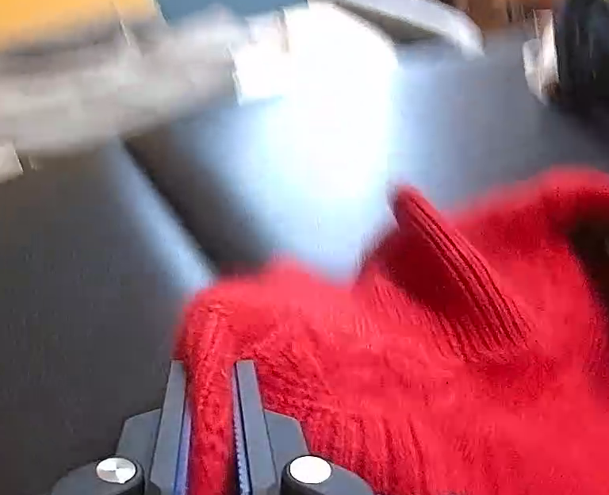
By my estimate, pixel <184, 242> is 31.6cm from the camera.
Pixel <211, 100> sits 69.3cm from the camera.
The actual distance between pixel <180, 77> and pixel <184, 242> is close to 47.1cm.
Between pixel <180, 161> and pixel <180, 77>, the nearer to the camera turns out to be pixel <180, 161>.
Of pixel <80, 95> and pixel <448, 41>, nearest the camera position is pixel <80, 95>.
Measured from the camera, pixel <61, 14> is 76.3cm away.
Between pixel <80, 95> and pixel <61, 14>, the distance is 27.4cm.
